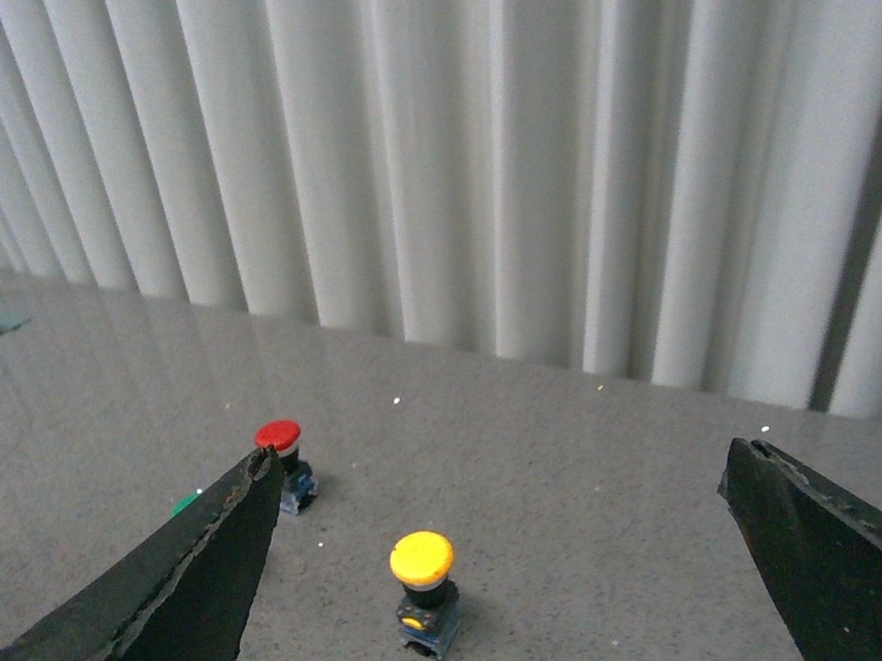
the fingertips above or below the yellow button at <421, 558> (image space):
above
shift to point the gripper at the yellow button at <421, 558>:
left 0.8 inches; down 8.2 inches
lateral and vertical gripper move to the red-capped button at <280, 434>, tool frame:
left 5.7 inches; down 9.1 inches
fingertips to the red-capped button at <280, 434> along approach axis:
11.0 inches
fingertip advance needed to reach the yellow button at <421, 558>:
5.5 inches
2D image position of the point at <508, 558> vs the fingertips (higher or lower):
lower
